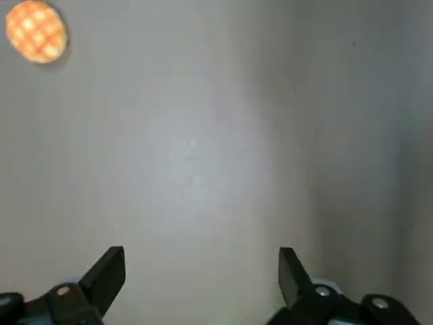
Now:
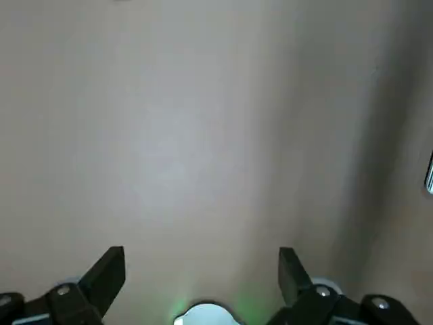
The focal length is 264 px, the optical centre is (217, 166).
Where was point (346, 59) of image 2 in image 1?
[315, 49]
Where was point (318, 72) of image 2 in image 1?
[288, 72]
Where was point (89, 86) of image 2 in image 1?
[60, 160]
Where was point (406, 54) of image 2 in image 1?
[384, 20]
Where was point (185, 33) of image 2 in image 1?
[134, 78]
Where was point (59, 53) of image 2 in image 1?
[21, 137]
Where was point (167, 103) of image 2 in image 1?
[141, 154]
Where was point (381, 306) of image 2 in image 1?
on the gripper
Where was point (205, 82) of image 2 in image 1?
[171, 121]
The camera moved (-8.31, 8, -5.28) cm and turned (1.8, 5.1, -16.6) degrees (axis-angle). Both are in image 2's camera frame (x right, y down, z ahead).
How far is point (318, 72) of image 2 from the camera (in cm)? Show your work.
In image 1: (288, 72)
Lens distortion: small
Without the rotation = (288, 72) rotated by (-1.8, -5.1, 16.6) degrees = (285, 103)
Disparity in x = 285 - 318 = -33 px
Pixels from centre = 285 - 217 = 68 px
Depth = (focal length * move right - pixels from centre * move ahead) / disparity = (264 * (-8.31) - 68 * (-5.28)) / (-33) = (-2193.84 - (-359.04)) / (-33) = -1834.8 / (-33) = 55.6 cm
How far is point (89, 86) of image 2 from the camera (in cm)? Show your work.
In image 1: (60, 160)
Lens distortion: small
Without the rotation = (60, 160) rotated by (-1.8, -5.1, 16.6) degrees = (35, 117)
Disparity in x = 35 - 89 = -54 px
Pixels from centre = 35 - 217 = -182 px
Depth = (focal length * move right - pixels from centre * move ahead) / disparity = (264 * (-8.31) - (-182) * (-5.28)) / (-54) = (-2193.84 - 960.96) / (-54) = -3154.8 / (-54) = 58.4 cm
